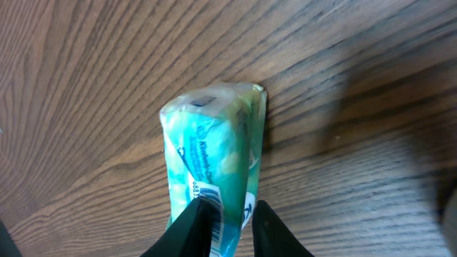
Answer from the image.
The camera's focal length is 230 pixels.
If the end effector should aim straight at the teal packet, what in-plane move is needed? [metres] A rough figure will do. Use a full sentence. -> For a straight-on approach to the teal packet, shift the end effector 0.00 metres to the left and 0.04 metres up.
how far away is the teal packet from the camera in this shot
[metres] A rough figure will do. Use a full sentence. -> From the lens, the teal packet is about 0.07 metres away.
